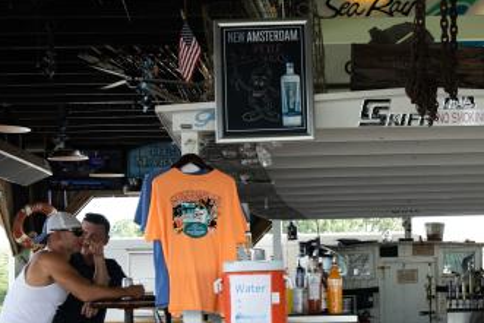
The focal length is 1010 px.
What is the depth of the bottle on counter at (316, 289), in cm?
634.4
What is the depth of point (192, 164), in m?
5.852
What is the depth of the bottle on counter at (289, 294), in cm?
630.9
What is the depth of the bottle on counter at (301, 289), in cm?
631.2
